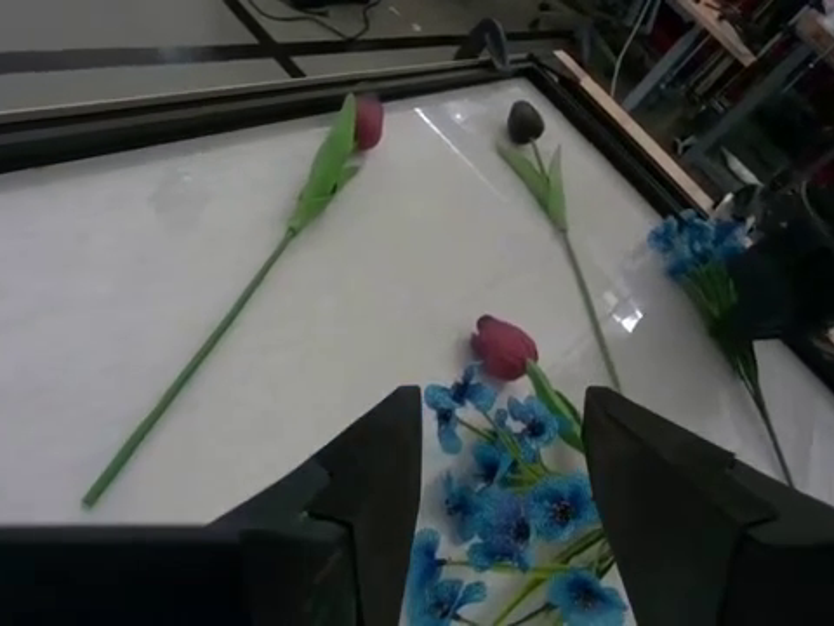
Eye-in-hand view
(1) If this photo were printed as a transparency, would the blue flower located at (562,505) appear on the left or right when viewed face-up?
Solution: right
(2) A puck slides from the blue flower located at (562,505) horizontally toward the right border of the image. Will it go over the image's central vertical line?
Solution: no
